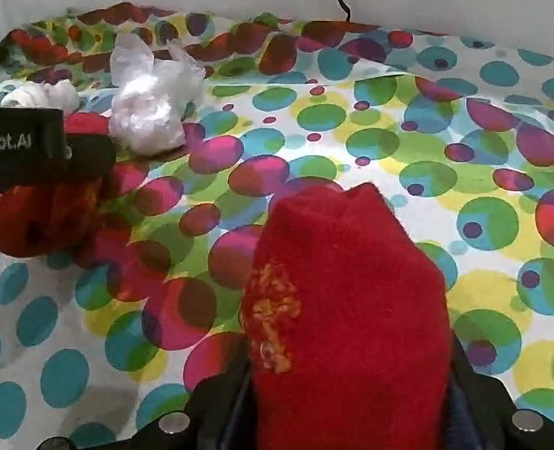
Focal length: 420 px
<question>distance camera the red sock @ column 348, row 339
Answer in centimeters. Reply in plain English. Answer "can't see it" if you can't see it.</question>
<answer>8.2 cm or so.</answer>
